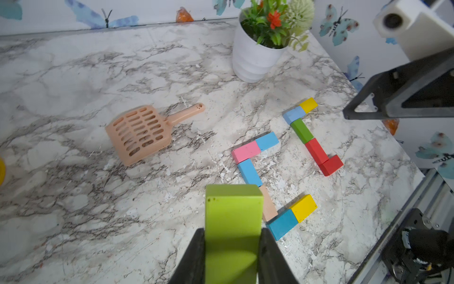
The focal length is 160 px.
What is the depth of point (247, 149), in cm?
34.9
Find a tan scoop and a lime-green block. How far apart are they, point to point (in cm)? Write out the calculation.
Tan scoop: pixel (139, 131), depth ≈ 29.4 cm
Lime-green block: pixel (234, 202), depth ≈ 8.0 cm
Gap in the image plane ≈ 17.5 cm
Depth gap = 29.4 - 8.0 = 21.4 cm
Straight-line distance = sqrt(gap in the image plane^2 + depth gap^2) = sqrt(17.5^2 + 21.4^2) = 27.6 cm
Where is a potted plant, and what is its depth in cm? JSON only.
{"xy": [272, 28], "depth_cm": 30.8}
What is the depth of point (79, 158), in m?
0.27
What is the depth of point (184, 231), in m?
0.28
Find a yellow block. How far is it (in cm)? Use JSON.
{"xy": [305, 206], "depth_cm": 33.7}
